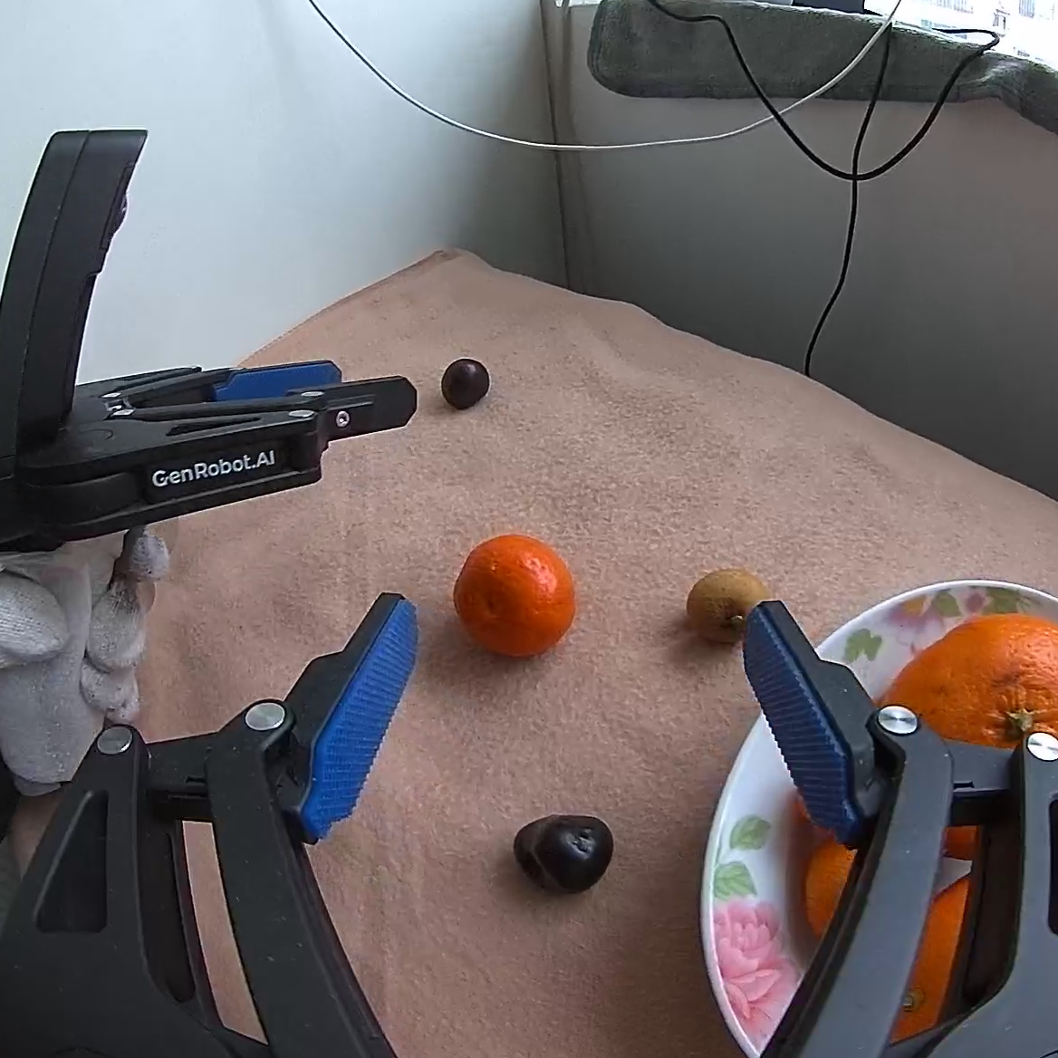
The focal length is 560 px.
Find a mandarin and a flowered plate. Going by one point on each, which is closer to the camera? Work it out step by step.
Mandarin: pixel (515, 594), depth: about 16.8 cm
Flowered plate: pixel (740, 887), depth: about 10.5 cm
Compare the depths: 10.5 < 16.8
Closer: flowered plate
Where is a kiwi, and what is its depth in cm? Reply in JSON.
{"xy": [722, 606], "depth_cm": 17.1}
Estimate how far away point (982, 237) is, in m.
0.262
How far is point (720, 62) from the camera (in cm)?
30.7
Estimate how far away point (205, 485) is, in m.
0.113
